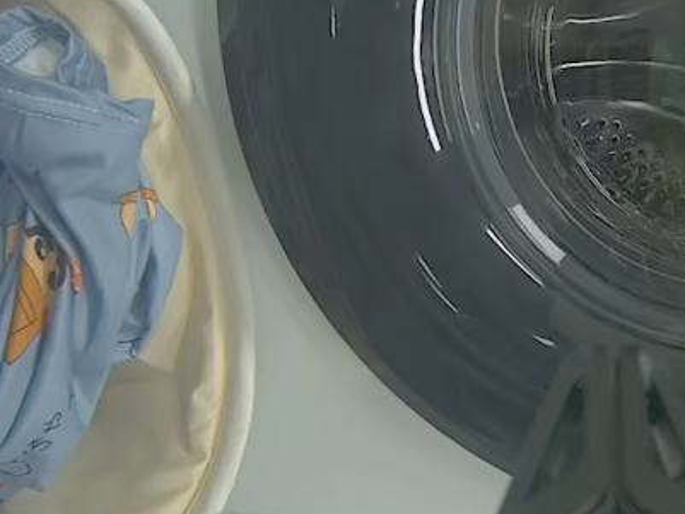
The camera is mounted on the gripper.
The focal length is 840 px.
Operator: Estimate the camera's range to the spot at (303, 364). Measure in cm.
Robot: 54.9 cm.
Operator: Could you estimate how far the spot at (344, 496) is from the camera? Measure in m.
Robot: 0.565 m.
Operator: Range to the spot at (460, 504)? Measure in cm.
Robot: 53.3 cm.
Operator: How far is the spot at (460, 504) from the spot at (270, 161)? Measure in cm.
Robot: 23.8 cm.
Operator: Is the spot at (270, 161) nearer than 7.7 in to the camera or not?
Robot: No.
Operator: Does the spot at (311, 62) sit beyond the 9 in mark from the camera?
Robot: Yes.
